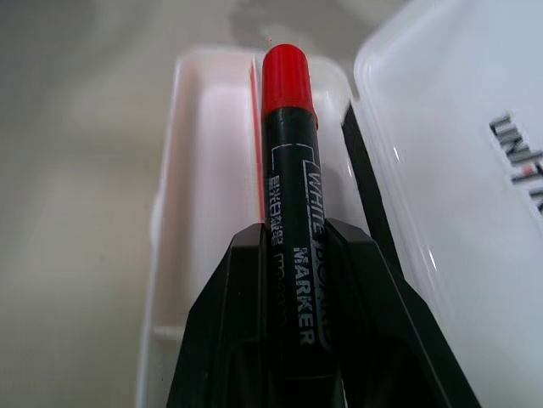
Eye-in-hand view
- distance the red cap located at (285, 72) to the spot at pixel (328, 338): 86 mm.
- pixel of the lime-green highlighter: Not visible.
- the spot at pixel (232, 14) to the spot at pixel (295, 297) straight line: 190 mm.
